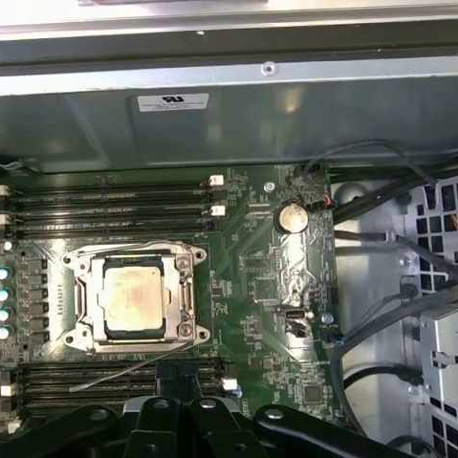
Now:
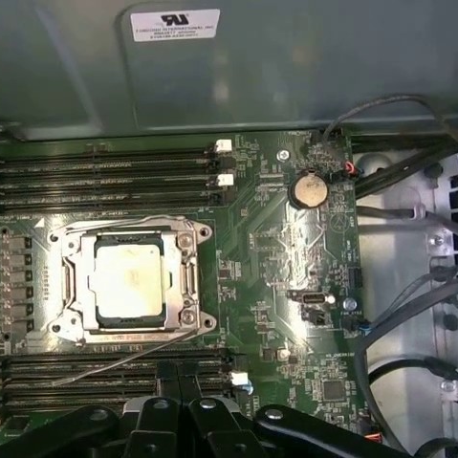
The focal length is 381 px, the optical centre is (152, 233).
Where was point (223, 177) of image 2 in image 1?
[216, 208]
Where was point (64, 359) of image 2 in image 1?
[76, 366]
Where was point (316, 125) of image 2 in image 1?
[299, 160]
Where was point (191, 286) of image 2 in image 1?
[188, 302]
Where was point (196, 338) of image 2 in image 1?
[192, 349]
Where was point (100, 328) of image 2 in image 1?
[108, 339]
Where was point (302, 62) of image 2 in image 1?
[280, 121]
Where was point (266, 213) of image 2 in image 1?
[254, 238]
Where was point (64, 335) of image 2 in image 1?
[76, 345]
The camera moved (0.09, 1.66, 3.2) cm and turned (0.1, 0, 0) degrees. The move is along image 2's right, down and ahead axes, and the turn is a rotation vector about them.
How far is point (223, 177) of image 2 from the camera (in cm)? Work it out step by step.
In image 1: (216, 208)
Lens distortion: small
Corrected for the turn = (216, 208) rotated by (-0.1, 0, 0) degrees = (216, 209)
Parallax in y = 209 - 177 = 32 px
Pixels from centre = 209 - 233 = -24 px
Depth = (focal length × move down - pixels from centre × move ahead) / parallax = (381 × 1.66 - (-24) × 3.2) / 32 = (632.46 - (-76.8)) / 32 = 709.26 / 32 = 22.2 cm
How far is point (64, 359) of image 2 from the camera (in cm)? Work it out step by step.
In image 1: (76, 366)
Lens distortion: small
Corrected for the turn = (76, 366) rotated by (-0.1, 0, 0) degrees = (76, 367)
Parallax in x = 76 - 64 = 12 px
Pixels from centre = 76 - 152 = -76 px
Depth = (focal length × move right - pixels from centre × move ahead) / parallax = (381 × 0.09 - (-76) × 3.2) / 12 = (34.29 - (-243.2)) / 12 = 277.49 / 12 = 23.1 cm
